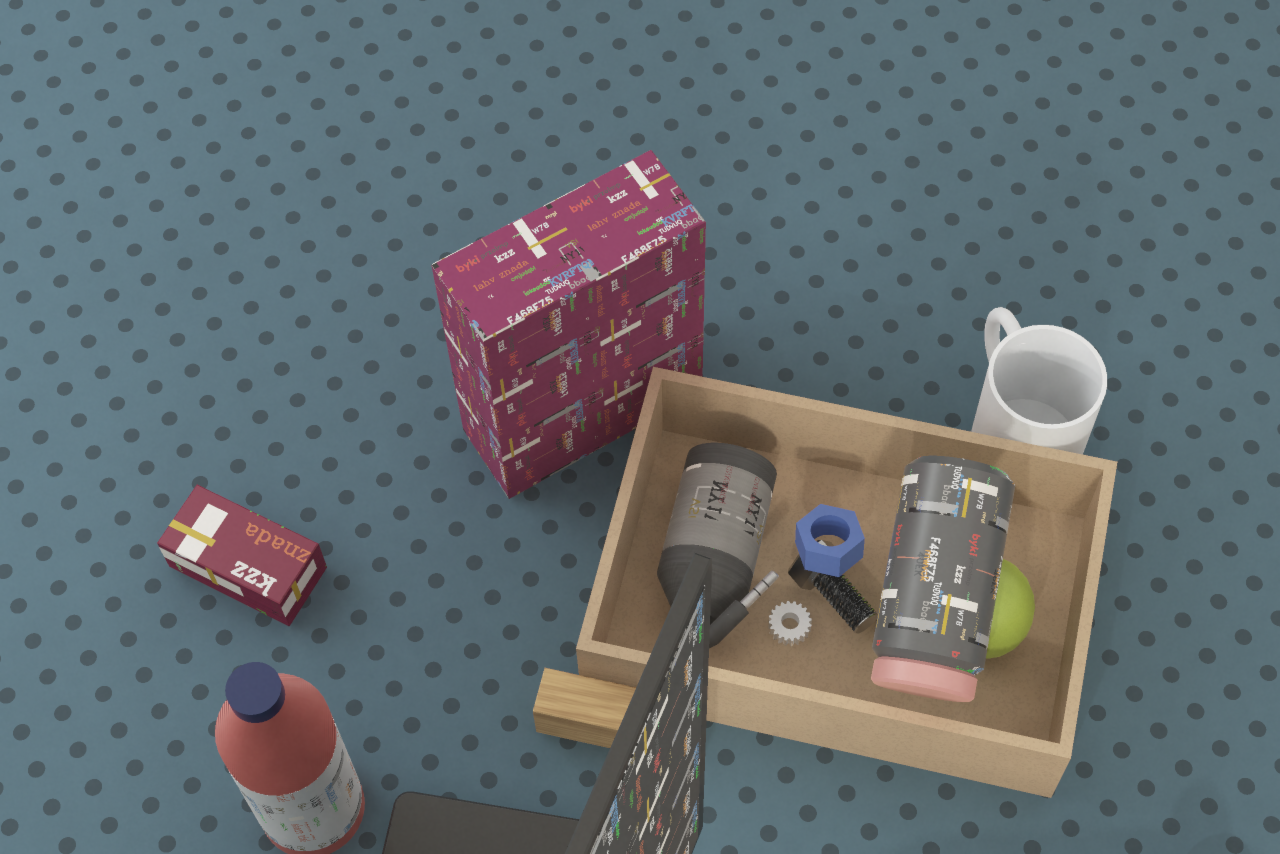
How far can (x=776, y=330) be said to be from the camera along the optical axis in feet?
4.854

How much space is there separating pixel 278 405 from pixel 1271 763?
27.12 inches

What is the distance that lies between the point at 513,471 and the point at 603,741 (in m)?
0.187

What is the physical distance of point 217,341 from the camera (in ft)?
4.864

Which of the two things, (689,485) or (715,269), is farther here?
(715,269)

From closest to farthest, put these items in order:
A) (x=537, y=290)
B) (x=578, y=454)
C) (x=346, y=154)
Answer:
(x=537, y=290)
(x=578, y=454)
(x=346, y=154)

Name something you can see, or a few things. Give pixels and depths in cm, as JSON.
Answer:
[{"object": "jar", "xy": [942, 577], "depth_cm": 125.2}]

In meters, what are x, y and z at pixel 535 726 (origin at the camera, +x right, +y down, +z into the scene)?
(-0.065, 0.187, 1.338)

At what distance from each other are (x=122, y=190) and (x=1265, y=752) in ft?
2.867

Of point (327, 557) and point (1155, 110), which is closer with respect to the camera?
point (327, 557)

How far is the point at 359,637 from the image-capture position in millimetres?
1379

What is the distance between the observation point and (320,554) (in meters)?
1.380

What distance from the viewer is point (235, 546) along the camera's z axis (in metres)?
1.367

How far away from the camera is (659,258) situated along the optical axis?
1274 mm

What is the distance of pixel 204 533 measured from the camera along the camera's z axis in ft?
4.501

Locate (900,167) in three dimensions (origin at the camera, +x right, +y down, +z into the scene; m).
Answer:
(0.187, -0.187, 1.540)

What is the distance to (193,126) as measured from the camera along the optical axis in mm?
1566

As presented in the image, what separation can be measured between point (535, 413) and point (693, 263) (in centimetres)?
14.0
